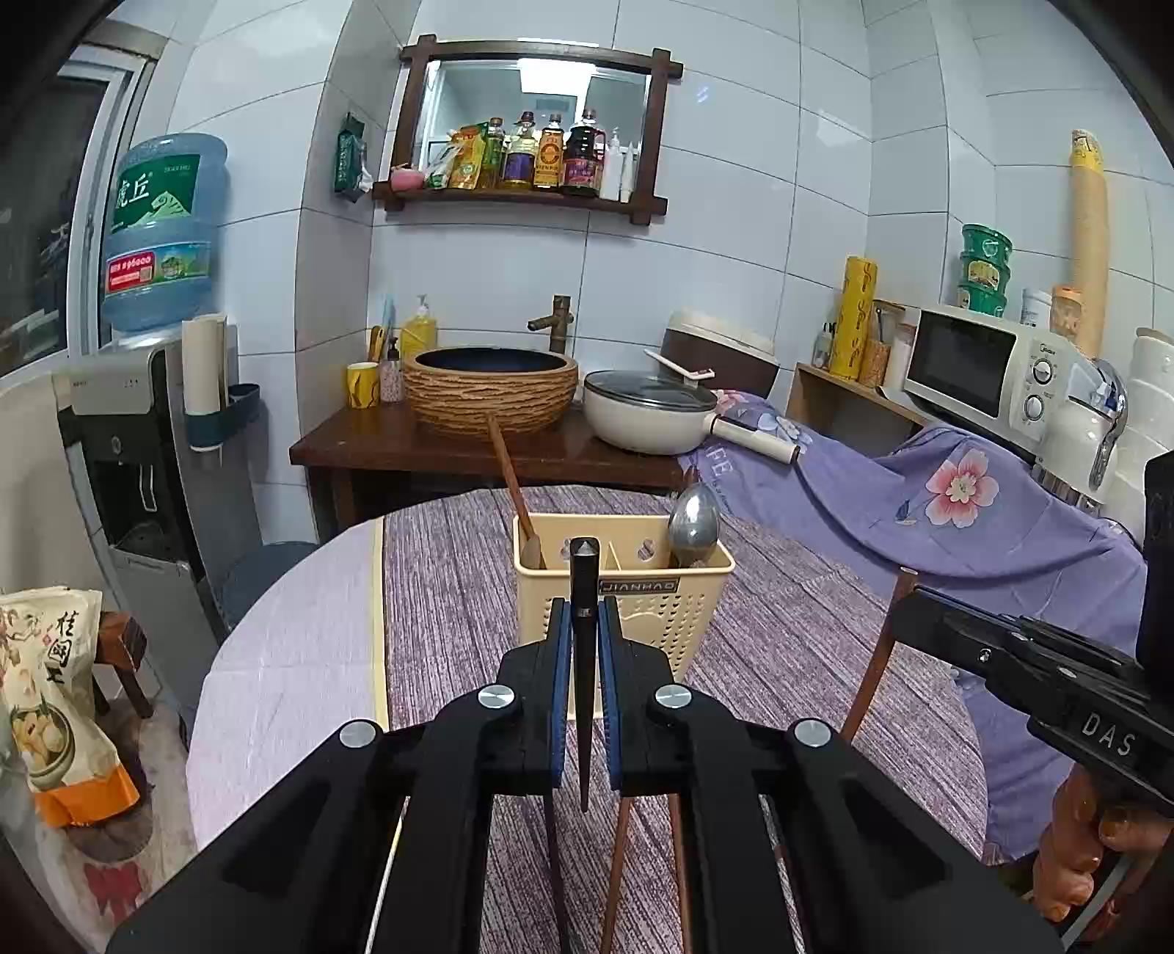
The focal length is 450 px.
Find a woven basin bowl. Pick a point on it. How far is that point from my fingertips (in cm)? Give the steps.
Where the fingertips would meet: pixel (585, 611), depth ≈ 13.1 cm
Woven basin bowl: pixel (454, 385), depth ≈ 78.6 cm
Ahead = object depth − fingertip depth = 78.6 − 13.1 = 65.5 cm
Right of the fingertips ≈ -24.2 cm
Down from the fingertips ≈ -23.3 cm
Distance = √(ahead² + right² + down²) = √(65.5² + (-24.2)² + (-23.3)²) = 73.6 cm
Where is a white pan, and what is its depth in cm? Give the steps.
Location: (637, 412)
Edge pixels: (583, 402), (779, 438)
Apparent span = √((779 − 583)² + (438 − 402)²) = 199 px
Real span ≈ 39.3 cm
Distance = focal length × real span / apparent span = 450 × 39.3 / 199 = 88.9 cm
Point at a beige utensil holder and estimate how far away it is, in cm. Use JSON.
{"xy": [666, 607], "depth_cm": 28.9}
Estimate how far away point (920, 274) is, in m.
0.89
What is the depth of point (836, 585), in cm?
53.6
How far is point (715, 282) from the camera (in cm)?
114.5
